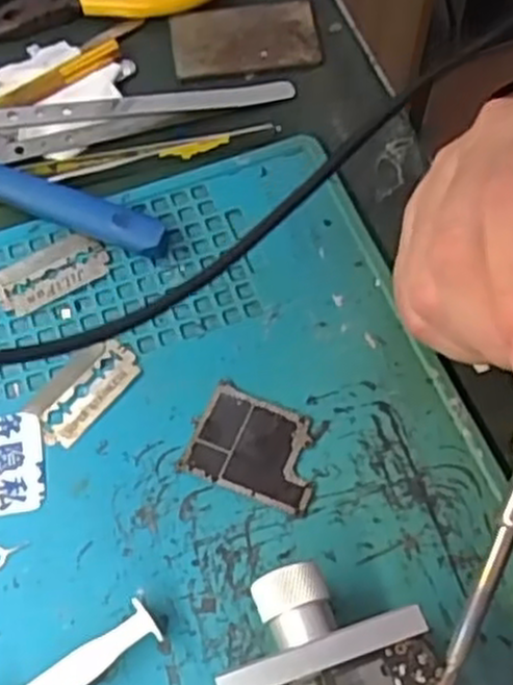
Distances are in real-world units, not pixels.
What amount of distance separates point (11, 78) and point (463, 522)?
0.249 meters

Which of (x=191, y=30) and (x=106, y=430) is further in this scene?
(x=191, y=30)

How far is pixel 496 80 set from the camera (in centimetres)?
112.1

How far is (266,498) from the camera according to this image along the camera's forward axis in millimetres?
255

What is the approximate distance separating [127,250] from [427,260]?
12.1cm

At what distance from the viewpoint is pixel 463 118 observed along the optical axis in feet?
3.690

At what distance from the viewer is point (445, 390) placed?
27.5 cm

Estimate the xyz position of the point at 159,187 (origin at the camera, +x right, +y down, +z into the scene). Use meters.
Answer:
(-0.037, -0.057, 0.318)

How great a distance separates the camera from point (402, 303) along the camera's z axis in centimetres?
25.2

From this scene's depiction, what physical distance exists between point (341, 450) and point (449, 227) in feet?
0.270

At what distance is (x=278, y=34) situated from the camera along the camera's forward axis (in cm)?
36.0

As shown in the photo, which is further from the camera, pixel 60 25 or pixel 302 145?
pixel 60 25

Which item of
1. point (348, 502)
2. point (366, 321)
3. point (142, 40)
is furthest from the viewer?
point (142, 40)

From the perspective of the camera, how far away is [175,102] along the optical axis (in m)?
0.332

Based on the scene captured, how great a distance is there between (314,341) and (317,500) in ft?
0.191

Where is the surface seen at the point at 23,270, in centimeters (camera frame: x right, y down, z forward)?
(-8.5, -2.5, 29.9)

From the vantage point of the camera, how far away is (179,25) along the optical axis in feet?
1.186

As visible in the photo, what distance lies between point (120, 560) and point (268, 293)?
0.109 m

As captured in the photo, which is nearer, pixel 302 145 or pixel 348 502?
pixel 348 502

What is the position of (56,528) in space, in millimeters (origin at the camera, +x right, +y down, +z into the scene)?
(-63, 59, 251)

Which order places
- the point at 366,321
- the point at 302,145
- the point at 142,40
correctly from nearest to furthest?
1. the point at 366,321
2. the point at 302,145
3. the point at 142,40

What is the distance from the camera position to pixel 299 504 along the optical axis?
255 mm

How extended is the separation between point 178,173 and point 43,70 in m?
0.079
